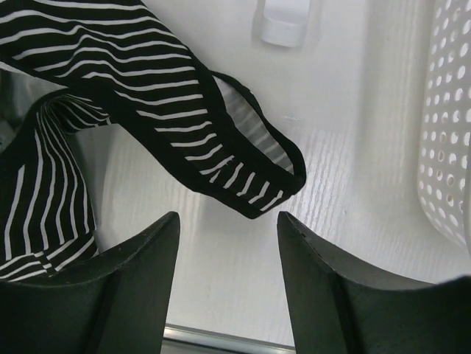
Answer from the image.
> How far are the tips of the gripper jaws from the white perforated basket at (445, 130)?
5.2 inches
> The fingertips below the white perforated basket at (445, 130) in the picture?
yes
